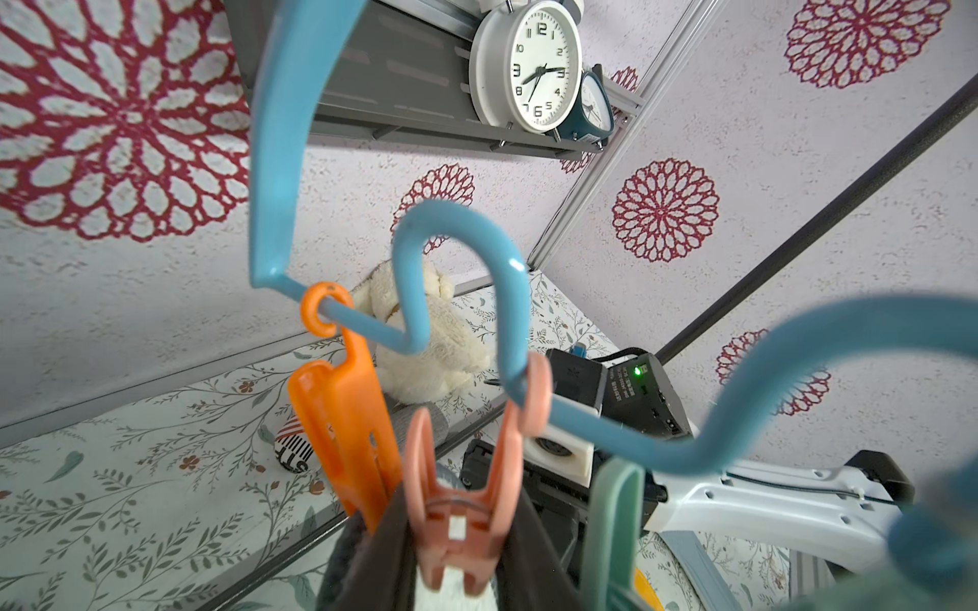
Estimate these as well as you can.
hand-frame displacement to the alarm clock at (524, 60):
Right by 2.3 inches, up by 5.3 inches and forward by 13.1 inches.
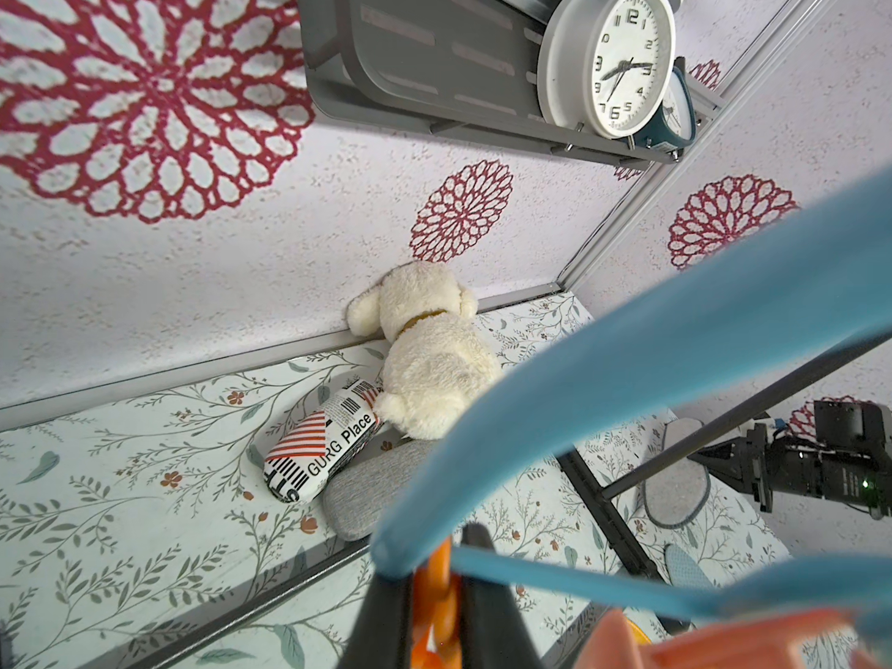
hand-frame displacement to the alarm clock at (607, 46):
Right by 5.1 inches, up by 4.7 inches and forward by 12.7 inches.
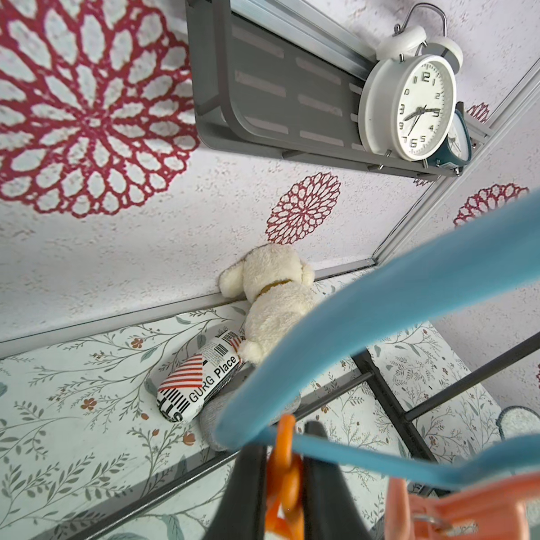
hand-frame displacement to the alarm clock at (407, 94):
Right by 5.2 inches, up by 3.9 inches and forward by 12.8 inches.
